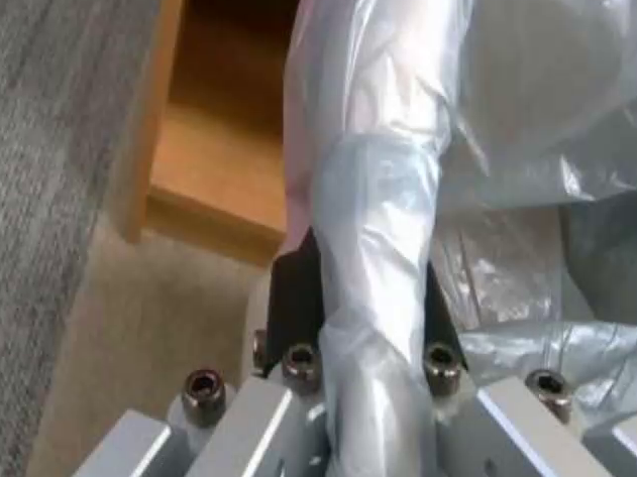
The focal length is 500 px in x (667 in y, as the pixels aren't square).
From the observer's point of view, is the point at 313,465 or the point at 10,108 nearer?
the point at 313,465

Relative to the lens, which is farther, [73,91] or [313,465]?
[73,91]

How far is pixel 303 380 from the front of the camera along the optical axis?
98mm

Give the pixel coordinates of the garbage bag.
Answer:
[520, 72]

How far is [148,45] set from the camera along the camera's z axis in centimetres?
56.2

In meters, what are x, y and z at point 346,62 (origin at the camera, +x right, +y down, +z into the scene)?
(0.006, -0.030, 0.112)

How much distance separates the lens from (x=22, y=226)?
1.367ft

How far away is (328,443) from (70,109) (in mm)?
480

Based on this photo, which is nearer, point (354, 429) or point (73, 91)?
point (354, 429)

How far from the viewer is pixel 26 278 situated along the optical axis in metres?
0.400

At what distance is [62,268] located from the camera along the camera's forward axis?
1.367ft

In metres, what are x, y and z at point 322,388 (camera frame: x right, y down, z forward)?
(0.001, 0.022, 0.098)

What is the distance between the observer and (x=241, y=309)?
1.534 feet

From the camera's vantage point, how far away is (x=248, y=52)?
52.1cm

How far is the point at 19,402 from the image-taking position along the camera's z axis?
362 mm

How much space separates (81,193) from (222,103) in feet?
0.480

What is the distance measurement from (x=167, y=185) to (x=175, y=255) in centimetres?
7.1

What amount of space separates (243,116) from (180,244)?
0.364 ft
